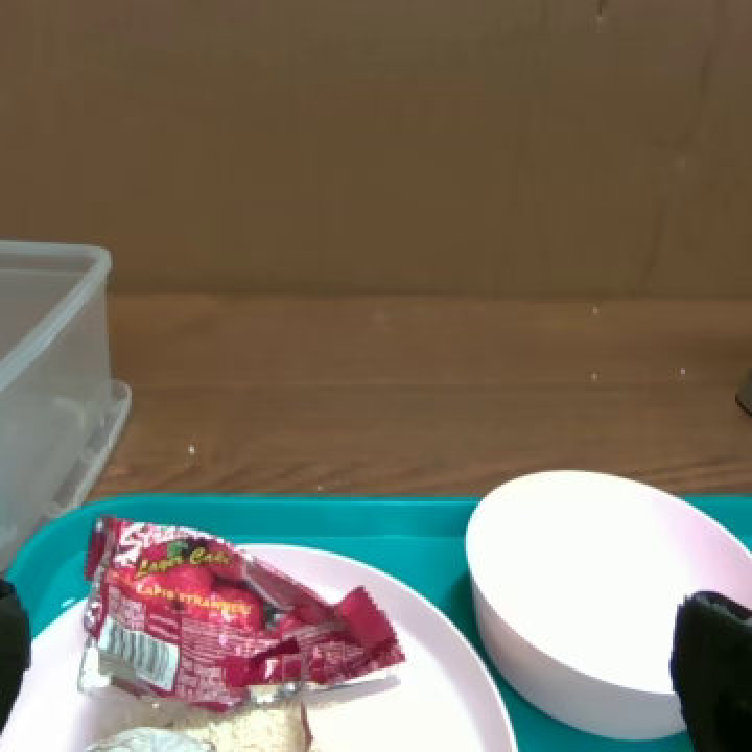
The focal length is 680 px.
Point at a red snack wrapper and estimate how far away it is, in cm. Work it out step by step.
Pixel: (209, 627)
Opposite edges: (91, 597), (403, 660)
Span in the image = sqrt((403 - 91)^2 + (660 - 597)^2) = 318 px
Actual span: about 11.7 cm
Depth = focal length * actual span / span in the image = 680 * 11.7 / 318 = 25.0 cm
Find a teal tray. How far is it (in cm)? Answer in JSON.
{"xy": [400, 533], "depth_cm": 34.6}
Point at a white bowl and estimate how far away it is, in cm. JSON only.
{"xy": [594, 550], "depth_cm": 32.0}
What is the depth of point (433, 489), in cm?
38.5
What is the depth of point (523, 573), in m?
0.312
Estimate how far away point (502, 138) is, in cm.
56.4
